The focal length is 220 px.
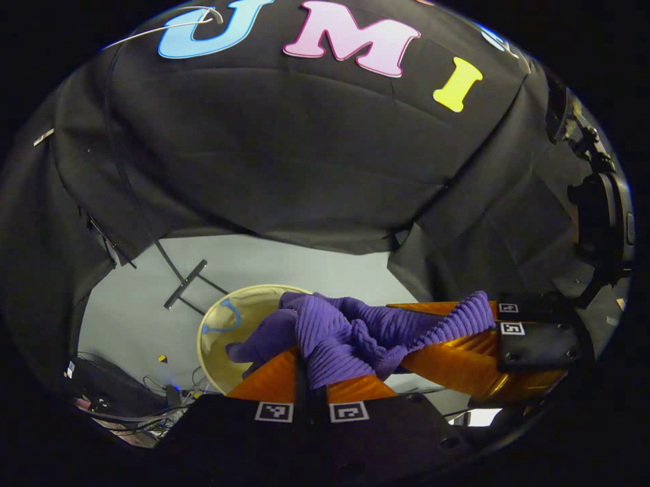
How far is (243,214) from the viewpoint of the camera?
0.94 m

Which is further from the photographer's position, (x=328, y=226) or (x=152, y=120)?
(x=328, y=226)

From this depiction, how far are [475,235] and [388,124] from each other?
726 mm

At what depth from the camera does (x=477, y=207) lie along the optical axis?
0.87m

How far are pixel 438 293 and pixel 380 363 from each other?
119.5cm

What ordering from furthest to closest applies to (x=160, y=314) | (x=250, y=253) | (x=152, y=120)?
(x=250, y=253)
(x=160, y=314)
(x=152, y=120)

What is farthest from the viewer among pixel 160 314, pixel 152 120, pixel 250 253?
pixel 250 253

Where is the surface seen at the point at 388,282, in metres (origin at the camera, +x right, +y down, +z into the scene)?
(0.367, 0.252, 1.190)

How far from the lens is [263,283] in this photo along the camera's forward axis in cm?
97.8

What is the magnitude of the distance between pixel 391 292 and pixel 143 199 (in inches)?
53.83

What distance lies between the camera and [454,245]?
1020 millimetres

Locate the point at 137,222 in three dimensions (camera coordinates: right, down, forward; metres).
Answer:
(-0.899, -0.119, 0.752)

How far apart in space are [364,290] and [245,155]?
915 millimetres

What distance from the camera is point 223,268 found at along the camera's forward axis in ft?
3.18

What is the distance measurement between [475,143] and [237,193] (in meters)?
1.14

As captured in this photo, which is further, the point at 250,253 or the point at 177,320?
the point at 250,253

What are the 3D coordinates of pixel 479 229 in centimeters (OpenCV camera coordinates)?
(76.8, -8.0, 87.7)

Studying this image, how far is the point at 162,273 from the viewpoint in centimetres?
85.8

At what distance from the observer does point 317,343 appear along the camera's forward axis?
0.12 metres

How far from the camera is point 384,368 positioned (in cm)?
10.5

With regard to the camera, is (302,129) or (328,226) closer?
(302,129)

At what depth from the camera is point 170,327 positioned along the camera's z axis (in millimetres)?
710

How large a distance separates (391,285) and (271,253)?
2.312ft
